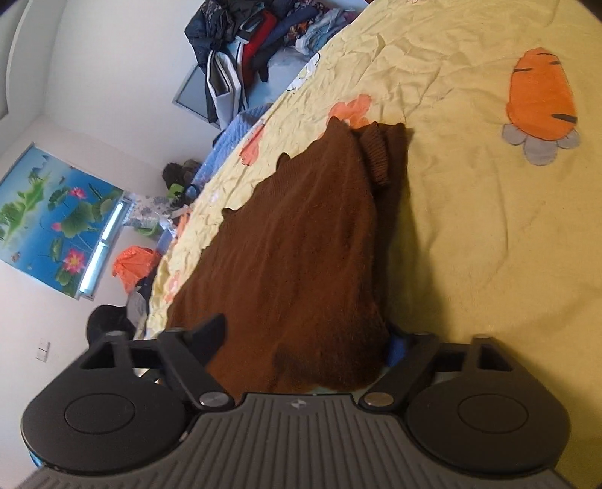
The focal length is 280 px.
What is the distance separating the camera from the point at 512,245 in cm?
9.8

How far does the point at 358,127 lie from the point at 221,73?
1.748 metres

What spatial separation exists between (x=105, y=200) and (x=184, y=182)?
2.875 feet

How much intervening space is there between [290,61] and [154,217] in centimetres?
178.9

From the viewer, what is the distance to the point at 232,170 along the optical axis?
1.978 ft

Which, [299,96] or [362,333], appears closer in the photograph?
[362,333]

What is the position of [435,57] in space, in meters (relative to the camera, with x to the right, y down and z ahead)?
(0.121, -0.171, 0.179)

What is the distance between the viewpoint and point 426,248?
0.141 m

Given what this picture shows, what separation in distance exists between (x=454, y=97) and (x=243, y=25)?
5.927 feet

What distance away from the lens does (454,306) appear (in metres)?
0.115

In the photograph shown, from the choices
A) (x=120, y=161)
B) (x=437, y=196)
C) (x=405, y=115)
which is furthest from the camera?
(x=120, y=161)

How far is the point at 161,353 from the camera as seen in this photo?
0.248ft

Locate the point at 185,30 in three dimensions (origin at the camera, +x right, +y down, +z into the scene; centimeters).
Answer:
(-86.7, -171.2, 151.6)

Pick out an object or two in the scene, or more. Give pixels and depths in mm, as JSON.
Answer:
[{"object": "ribbed cuff", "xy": [376, 158], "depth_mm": 186}]

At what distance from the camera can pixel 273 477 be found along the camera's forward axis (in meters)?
0.035

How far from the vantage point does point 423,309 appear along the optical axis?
12.9 cm

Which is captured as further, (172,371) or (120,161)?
(120,161)

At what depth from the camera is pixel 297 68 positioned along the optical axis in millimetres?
1533
